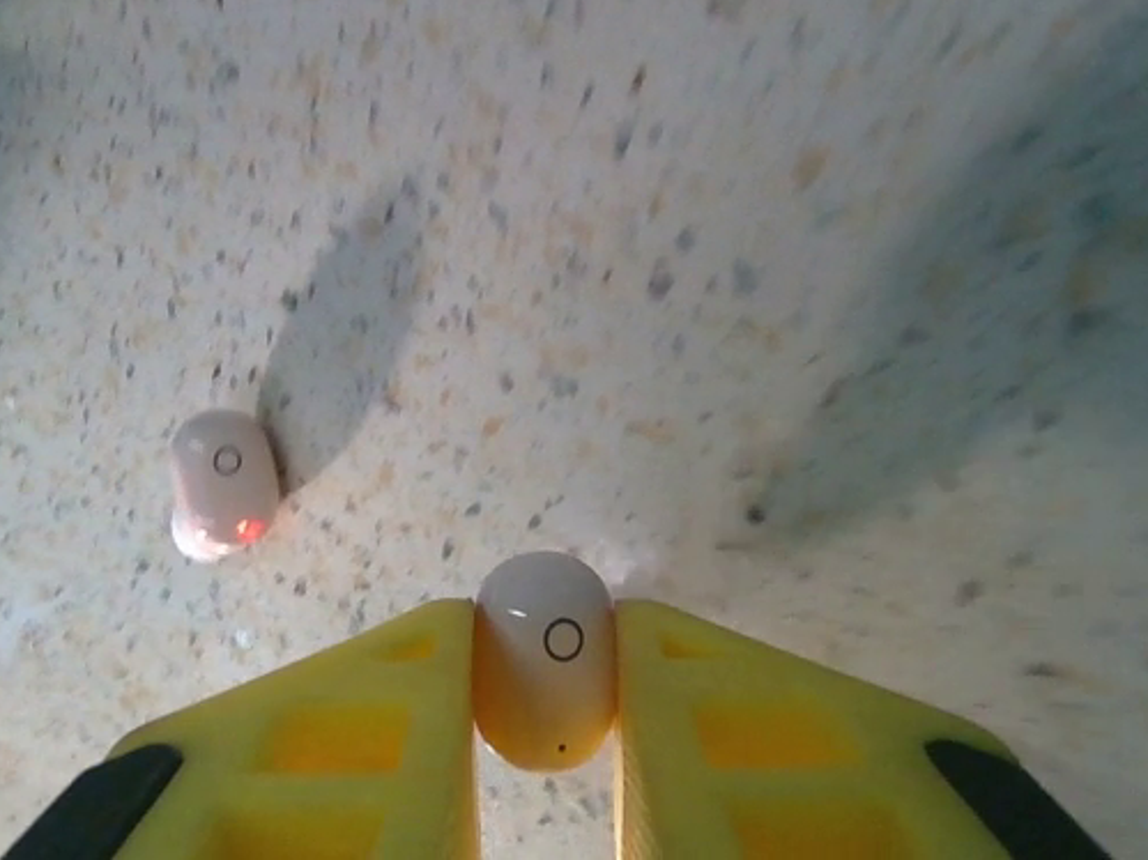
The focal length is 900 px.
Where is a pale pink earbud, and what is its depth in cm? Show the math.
Position in the image: (544, 654)
Edge pixels: (545, 553), (545, 771)
Size in pixels = 771 − 553 = 218 px
Actual size ≈ 2.1 cm
Distance = focal length × actual size ÷ size in pixels = 900 × 2.1 ÷ 218 = 8.7 cm
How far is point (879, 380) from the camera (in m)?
0.089
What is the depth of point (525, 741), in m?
0.087
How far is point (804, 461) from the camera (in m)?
0.094
